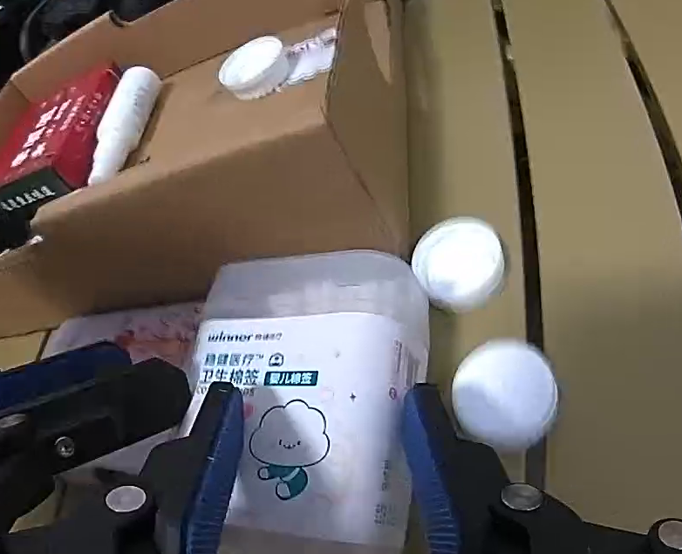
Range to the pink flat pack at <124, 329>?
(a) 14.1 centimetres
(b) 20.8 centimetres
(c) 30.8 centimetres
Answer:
(b)
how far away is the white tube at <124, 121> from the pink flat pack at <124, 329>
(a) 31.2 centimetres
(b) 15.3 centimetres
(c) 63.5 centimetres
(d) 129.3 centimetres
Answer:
(b)
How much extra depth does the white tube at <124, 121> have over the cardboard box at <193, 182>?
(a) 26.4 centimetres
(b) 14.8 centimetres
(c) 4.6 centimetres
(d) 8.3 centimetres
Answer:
(b)
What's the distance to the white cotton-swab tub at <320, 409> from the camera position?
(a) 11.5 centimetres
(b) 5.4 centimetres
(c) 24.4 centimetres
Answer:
(a)
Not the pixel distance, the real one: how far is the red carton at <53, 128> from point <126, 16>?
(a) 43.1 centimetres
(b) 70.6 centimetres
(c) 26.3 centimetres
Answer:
(c)
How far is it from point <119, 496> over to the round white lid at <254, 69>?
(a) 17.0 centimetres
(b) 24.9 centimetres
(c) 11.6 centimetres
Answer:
(b)
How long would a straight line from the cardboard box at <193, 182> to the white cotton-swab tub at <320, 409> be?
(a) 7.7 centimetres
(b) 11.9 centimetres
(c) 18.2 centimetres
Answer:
(a)
